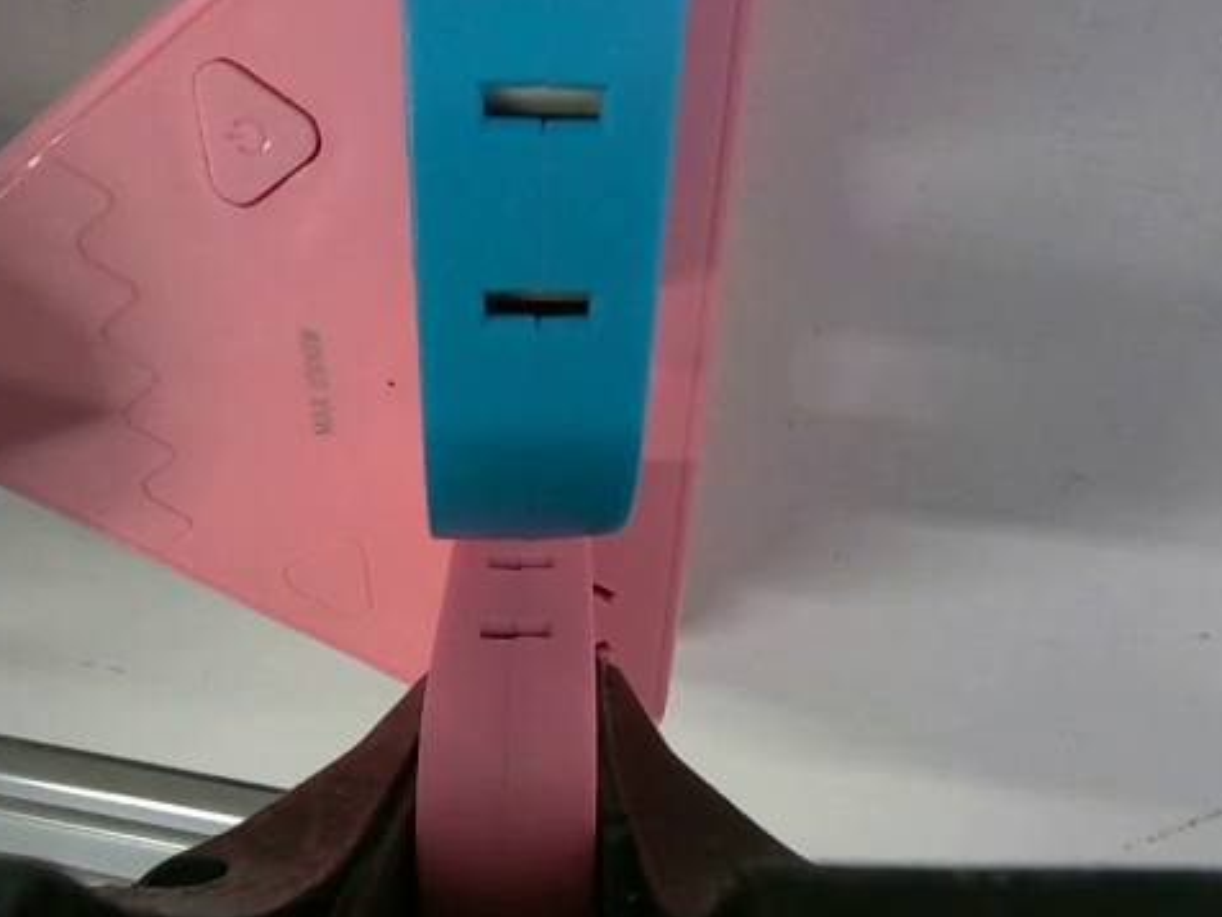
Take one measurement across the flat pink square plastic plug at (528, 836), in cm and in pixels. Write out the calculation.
Physical size: about 1.5 cm
Edges: (417, 836), (594, 836)
Apparent size = 594 - 417 = 177 px
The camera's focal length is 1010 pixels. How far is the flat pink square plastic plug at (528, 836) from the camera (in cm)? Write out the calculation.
Depth = focal length * physical size / apparent size = 1010 * 1.5 / 177 = 8.6 cm
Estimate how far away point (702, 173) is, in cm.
11.6
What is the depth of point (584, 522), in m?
0.088
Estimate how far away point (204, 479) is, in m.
0.142
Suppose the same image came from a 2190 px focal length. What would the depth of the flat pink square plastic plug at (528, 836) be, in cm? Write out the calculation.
Depth = focal length * physical size / apparent size = 2190 * 1.5 / 177 = 18.6 cm
